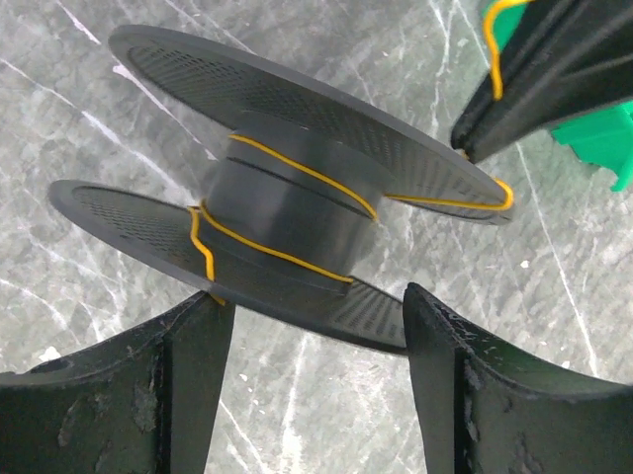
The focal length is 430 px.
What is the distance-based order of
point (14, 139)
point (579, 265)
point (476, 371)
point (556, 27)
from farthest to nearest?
point (579, 265) > point (14, 139) > point (556, 27) > point (476, 371)

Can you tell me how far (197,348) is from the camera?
110 millimetres

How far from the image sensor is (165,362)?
0.09m

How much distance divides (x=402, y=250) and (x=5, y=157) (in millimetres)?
288

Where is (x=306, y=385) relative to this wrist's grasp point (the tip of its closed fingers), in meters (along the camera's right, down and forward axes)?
(-0.009, 0.096, 0.178)

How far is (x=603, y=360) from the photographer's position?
0.35m

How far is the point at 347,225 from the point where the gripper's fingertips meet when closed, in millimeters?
25

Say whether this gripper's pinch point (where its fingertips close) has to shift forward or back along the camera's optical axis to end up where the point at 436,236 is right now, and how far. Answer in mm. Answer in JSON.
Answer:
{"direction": "forward", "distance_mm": 182}

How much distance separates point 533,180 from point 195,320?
1.033 feet

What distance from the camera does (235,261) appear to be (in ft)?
0.46

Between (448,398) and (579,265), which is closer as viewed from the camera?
(448,398)

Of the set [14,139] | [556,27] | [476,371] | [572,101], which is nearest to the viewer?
[476,371]

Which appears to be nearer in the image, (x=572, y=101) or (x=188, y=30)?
(x=572, y=101)

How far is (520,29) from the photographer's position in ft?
0.42

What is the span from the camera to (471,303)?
336 mm

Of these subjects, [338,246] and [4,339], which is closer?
[338,246]

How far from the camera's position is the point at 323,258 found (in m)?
0.15

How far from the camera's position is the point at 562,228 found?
0.34m

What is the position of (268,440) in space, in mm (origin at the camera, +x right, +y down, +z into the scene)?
(-36, 156, 326)

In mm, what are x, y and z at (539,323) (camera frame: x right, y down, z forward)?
(184, 71, 342)

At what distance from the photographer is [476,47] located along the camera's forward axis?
0.33 m

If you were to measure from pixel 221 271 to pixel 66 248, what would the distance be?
22.8cm

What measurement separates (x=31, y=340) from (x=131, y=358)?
0.28 m

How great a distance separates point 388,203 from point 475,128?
7.22 inches

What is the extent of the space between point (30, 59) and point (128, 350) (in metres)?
0.30

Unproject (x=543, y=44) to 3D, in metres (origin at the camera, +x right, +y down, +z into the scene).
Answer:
(0.068, -0.058, 0.125)

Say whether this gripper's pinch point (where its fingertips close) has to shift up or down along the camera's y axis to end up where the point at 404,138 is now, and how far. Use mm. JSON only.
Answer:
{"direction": "up", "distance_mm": 46}
